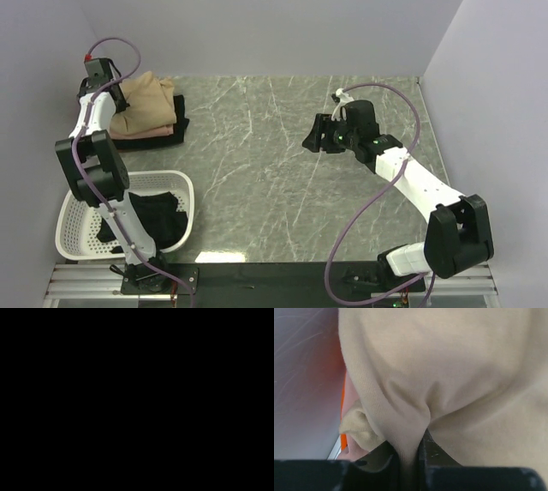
Operator: I'm aiming for the tan t-shirt at (462, 360): left or right from here?
Robot: right
Operator: How far ahead of your fingertips is the tan t-shirt at (462, 360), counting only the way the gripper faces? No need to be exact.
Robot: approximately 3 centimetres
